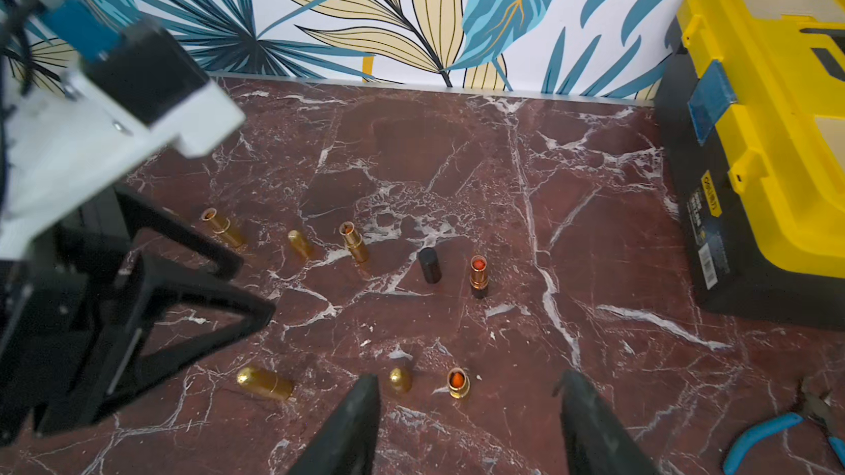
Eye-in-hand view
**Question:** From the fingertips, how far forward (along the gripper axis) is the black cap? (Unit: inches) Return JSON.
**Answer:** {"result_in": 9.4}

**Question:** Which direction and how far sideways to align the fingertips with the black cap? (Unit: inches) Return JSON. Use signs: + is right.
**Answer:** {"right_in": -1.8}

